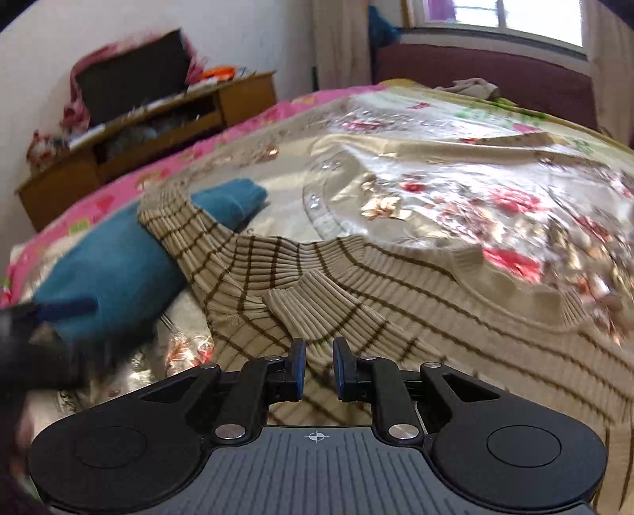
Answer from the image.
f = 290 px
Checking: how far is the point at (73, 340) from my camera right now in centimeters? 20.4 centimeters
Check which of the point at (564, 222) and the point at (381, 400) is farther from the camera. the point at (564, 222)
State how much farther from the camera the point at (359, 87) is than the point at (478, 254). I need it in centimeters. 80.7 centimeters
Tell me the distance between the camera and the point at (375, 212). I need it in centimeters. 36.0 centimeters
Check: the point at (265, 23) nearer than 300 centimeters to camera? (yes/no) yes
